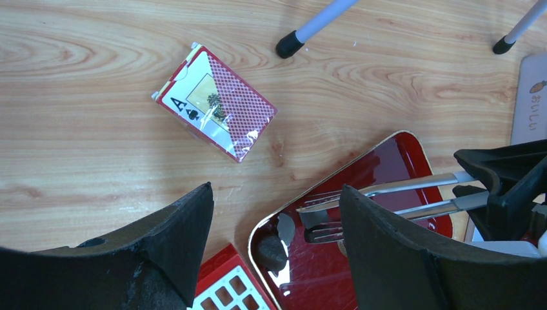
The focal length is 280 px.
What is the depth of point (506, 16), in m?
0.421
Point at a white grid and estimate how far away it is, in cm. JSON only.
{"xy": [236, 272], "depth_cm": 24.2}
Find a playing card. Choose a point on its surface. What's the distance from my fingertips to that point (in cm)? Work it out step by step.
Where the fingertips would meet: pixel (275, 190), depth ≈ 14.9 cm
Playing card: pixel (206, 95), depth ≈ 24.6 cm
Forward = object depth − fingertip depth = 24.6 − 14.9 = 9.7 cm
Right of the fingertips ≈ -6.3 cm
Down from the fingertips ≈ -7.2 cm
Distance = √(forward² + right² + down²) = √(9.7² + (-6.3)² + (-7.2)²) = 13.6 cm
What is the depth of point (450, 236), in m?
0.352
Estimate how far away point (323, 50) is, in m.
0.311
